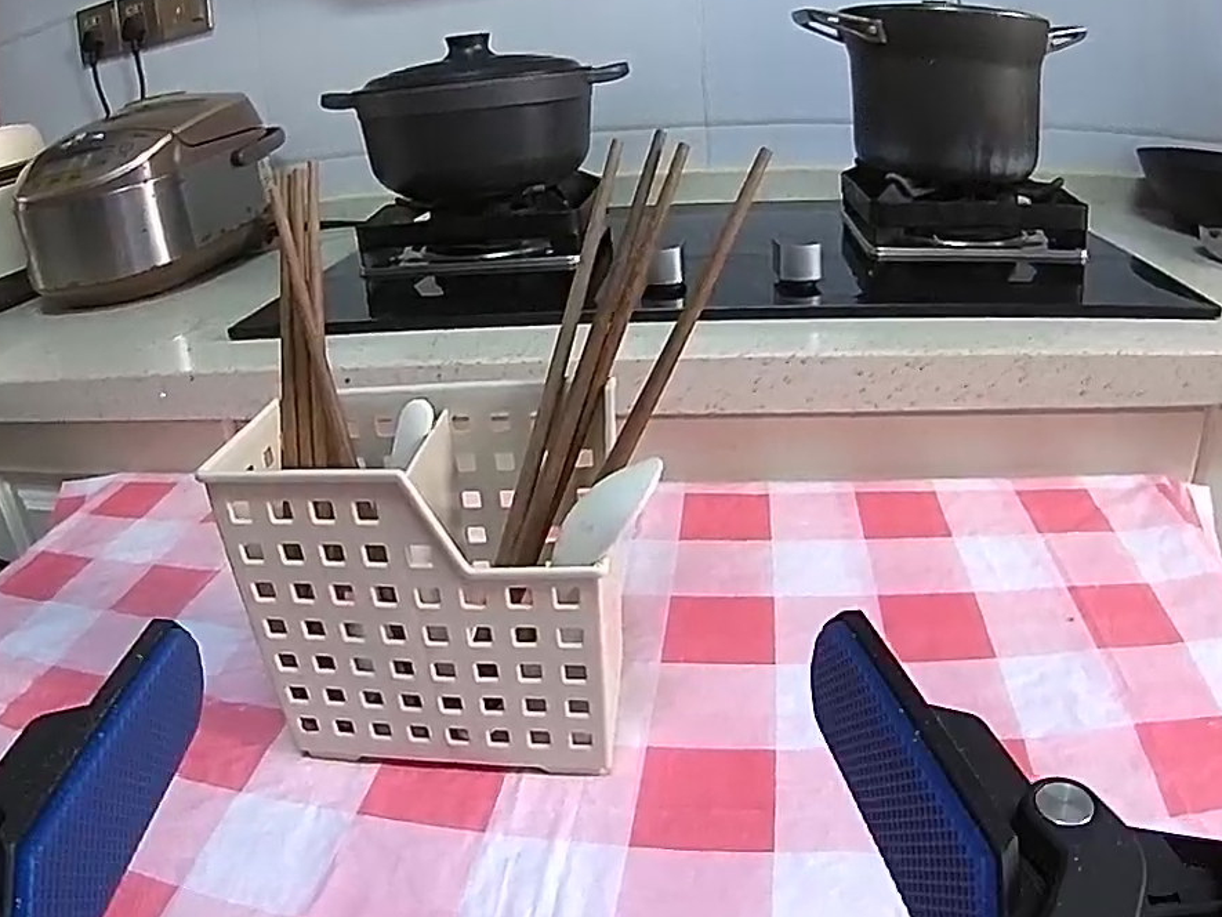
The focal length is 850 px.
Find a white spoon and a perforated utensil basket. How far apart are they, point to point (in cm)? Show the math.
White spoon: pixel (615, 499), depth ≈ 29.2 cm
Perforated utensil basket: pixel (401, 642), depth ≈ 31.5 cm
Gap across the image ≈ 9.7 cm
Depth gap = 31.5 - 29.2 = 2.3 cm
Straight-line distance = √(gap across the image² + depth gap²) = √(9.7² + 2.3²) = 10.0 cm
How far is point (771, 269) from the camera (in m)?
0.666
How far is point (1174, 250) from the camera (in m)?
0.661
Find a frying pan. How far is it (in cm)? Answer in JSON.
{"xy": [1206, 188], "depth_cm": 69.0}
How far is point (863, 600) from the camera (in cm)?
41.5
